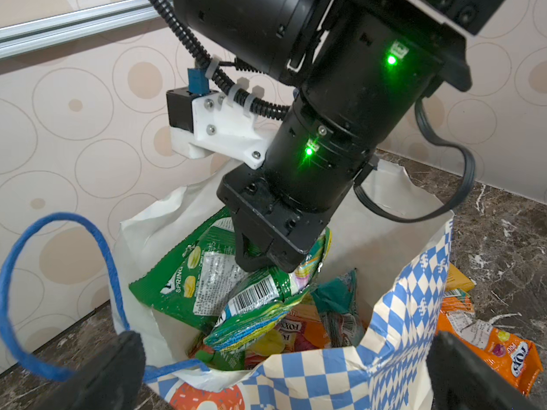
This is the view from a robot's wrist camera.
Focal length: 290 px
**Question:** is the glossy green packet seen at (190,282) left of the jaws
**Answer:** yes

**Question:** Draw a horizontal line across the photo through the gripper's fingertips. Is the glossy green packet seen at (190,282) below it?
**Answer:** No.

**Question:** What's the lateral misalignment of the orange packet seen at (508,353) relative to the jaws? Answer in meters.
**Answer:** Around 0.266 m right.

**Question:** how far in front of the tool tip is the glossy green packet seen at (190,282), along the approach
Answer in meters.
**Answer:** That'd be 0.121 m.

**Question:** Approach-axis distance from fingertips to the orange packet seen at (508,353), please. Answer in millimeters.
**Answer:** About 160 mm along the axis.

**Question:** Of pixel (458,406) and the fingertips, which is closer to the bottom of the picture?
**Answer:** Pixel (458,406) is closer to the bottom edge than the fingertips.

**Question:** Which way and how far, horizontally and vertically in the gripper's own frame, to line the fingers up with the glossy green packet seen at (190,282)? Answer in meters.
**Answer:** You'd move 0.082 m left and 0.096 m down.

